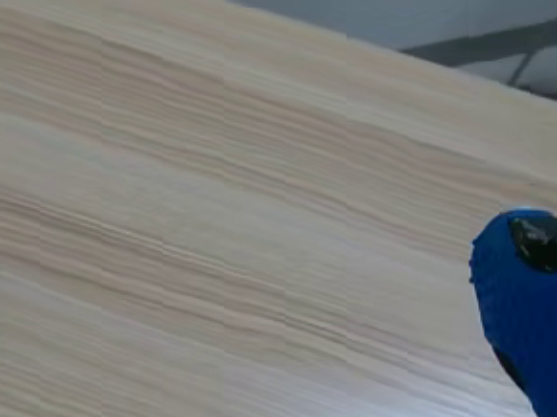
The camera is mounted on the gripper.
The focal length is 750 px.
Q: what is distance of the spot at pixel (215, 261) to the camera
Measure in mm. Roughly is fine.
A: Maybe 374 millimeters.
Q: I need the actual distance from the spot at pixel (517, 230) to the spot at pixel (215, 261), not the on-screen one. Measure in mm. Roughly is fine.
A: approx 283 millimeters
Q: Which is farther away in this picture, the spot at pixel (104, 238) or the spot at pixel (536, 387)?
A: The spot at pixel (104, 238), it's more distant.
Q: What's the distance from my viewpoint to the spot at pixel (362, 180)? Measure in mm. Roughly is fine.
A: It's 421 millimeters away.
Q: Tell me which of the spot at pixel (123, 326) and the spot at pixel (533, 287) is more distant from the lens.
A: I'd go with the spot at pixel (123, 326).
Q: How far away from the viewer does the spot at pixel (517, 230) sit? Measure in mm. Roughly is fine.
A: 99 millimeters or so.
